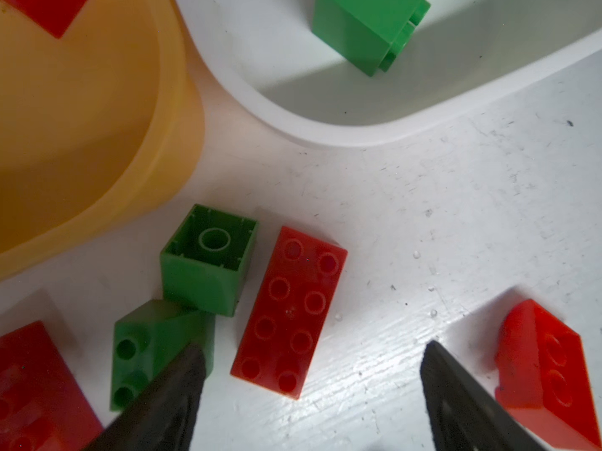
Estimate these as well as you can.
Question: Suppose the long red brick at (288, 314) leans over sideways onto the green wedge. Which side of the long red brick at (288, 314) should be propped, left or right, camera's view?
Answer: left

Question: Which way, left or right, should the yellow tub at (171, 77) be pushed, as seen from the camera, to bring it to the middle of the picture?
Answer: right

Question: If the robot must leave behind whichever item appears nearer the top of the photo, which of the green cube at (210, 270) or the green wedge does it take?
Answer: the green wedge

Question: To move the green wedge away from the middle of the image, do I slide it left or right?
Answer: left

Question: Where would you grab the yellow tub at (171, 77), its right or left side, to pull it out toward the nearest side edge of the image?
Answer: left

